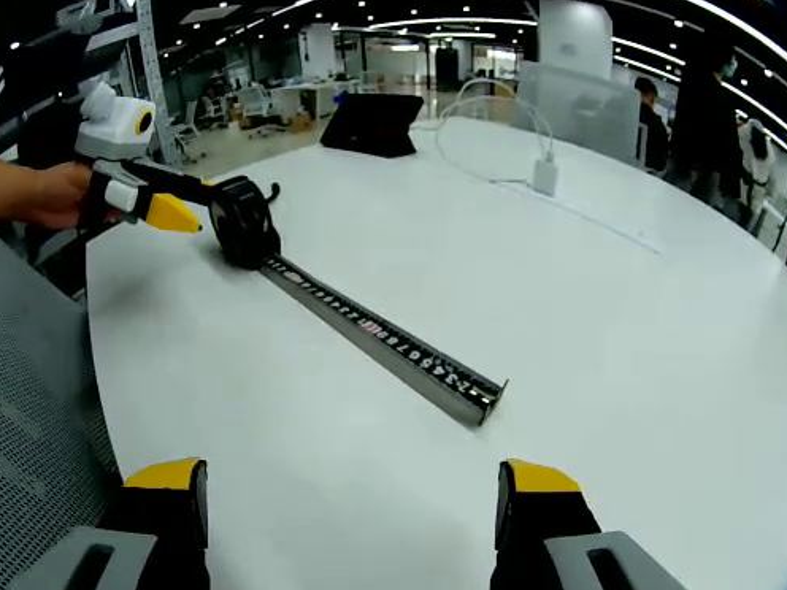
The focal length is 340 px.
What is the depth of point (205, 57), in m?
4.085
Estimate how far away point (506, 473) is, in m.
0.085
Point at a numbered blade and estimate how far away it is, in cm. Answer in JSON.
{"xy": [429, 370], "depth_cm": 20.4}
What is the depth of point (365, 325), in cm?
24.1
